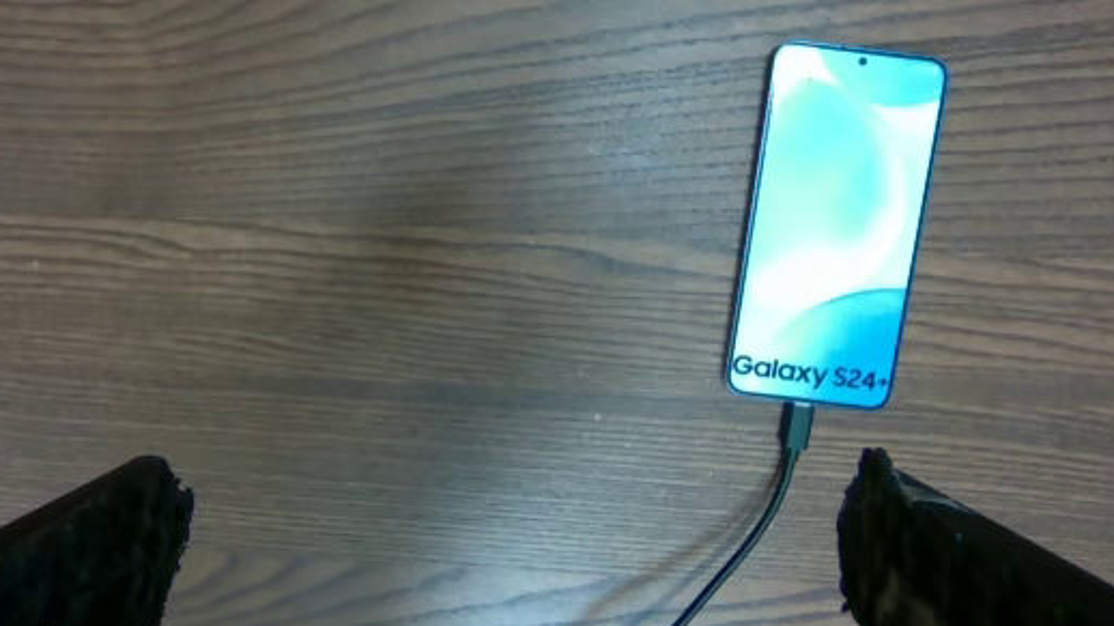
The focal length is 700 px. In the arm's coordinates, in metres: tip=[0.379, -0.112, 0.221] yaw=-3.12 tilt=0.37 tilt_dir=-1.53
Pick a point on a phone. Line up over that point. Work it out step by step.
Phone: at (857, 100)
Going straight down, the gripper lands at: (523, 284)
Offset right in the picture: about 0.145 m
Offset up in the picture: about 0.084 m
Picture right, in the arm's axes = (cos(yaw), sin(yaw)) = (cos(-3.12), sin(-3.12)) = (-1.000, -0.022)
Picture up, in the arm's axes = (-sin(yaw), cos(yaw)) = (0.022, -1.000)
Move = offset right * picture right + offset up * picture up = 0.145 * (-1.000, -0.022) + 0.084 * (0.022, -1.000) = (-0.143, -0.087) m
New position = tip + move = (0.379, -0.112) + (-0.143, -0.087) = (0.236, -0.199) m
Length of the move = sqrt((-0.143)^2 + (-0.087)^2) = 0.167 m
Lined up already (within 0.02 m)? 0.167 >= 0.02, so no
